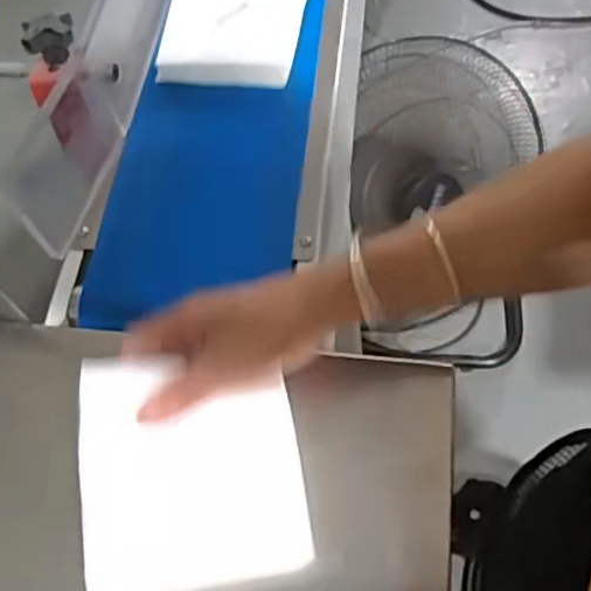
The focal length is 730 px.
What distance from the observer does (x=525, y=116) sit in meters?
1.216

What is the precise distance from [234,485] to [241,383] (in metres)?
0.057

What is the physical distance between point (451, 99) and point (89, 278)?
0.759m

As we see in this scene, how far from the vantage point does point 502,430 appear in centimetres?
137.6

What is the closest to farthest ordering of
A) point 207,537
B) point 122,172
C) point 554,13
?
point 207,537, point 122,172, point 554,13

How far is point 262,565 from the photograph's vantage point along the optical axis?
433mm

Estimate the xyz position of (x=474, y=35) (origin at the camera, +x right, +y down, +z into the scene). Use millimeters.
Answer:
(431, -629, 1709)

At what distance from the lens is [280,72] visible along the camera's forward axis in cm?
61.0

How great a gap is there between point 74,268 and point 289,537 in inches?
10.34

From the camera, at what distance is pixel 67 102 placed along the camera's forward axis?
1.755 feet

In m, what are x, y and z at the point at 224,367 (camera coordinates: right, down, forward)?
(-0.041, 0.039, 0.425)

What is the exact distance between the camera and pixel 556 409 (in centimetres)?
134.3

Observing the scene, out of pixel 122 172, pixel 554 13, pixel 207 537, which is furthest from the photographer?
pixel 554 13

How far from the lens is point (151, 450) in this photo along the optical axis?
1.380ft

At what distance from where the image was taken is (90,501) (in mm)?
411

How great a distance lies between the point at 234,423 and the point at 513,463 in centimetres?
104.8

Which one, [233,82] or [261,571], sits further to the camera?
[233,82]

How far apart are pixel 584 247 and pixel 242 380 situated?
208 millimetres

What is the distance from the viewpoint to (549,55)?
5.472ft

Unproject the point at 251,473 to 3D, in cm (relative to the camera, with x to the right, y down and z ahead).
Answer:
(-2.6, 9.9, 43.5)

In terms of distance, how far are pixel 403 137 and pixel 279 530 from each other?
85.8cm

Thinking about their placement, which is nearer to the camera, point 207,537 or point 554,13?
point 207,537
